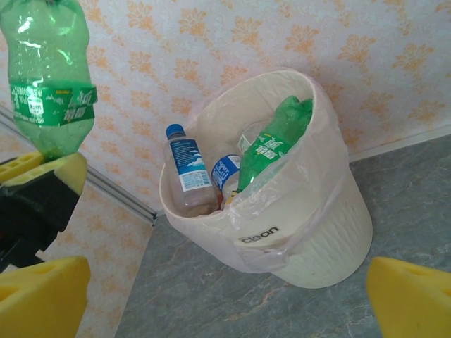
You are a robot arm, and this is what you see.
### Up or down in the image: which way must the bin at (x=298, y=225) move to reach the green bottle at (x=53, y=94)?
up

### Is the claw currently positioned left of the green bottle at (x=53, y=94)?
Nope.

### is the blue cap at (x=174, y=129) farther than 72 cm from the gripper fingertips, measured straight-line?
Nope.

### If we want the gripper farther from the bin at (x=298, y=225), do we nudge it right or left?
left

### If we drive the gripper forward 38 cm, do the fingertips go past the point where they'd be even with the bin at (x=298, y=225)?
Yep.

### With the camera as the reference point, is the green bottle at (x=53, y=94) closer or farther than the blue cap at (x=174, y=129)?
closer

